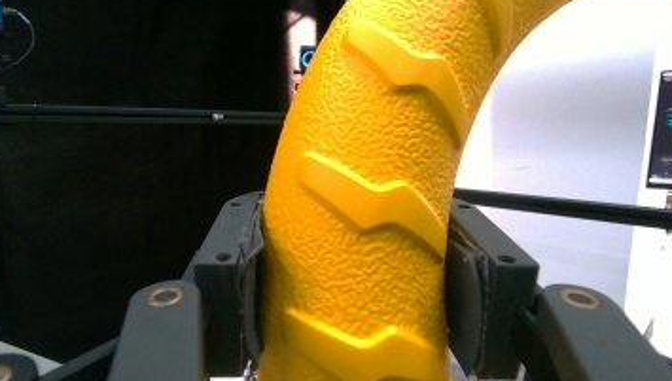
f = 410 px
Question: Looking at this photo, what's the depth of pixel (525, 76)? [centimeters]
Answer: 146.5 cm

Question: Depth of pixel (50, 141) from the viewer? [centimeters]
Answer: 94.3 cm

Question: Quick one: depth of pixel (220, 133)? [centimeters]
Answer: 122.5 cm

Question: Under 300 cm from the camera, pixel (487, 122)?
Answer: yes

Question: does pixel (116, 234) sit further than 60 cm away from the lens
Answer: yes

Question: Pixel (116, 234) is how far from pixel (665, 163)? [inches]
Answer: 63.1 in

